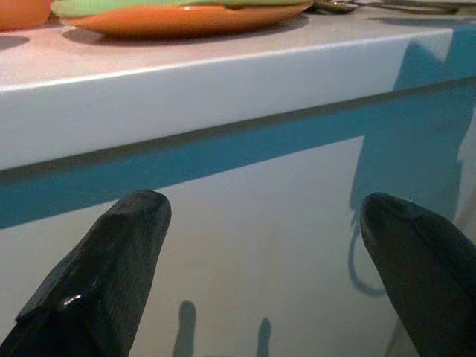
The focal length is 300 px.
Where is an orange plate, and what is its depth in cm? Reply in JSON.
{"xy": [198, 20], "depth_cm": 18.3}
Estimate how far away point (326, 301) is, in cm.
37.4
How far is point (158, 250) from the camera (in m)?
0.09
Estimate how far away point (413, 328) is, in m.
0.07
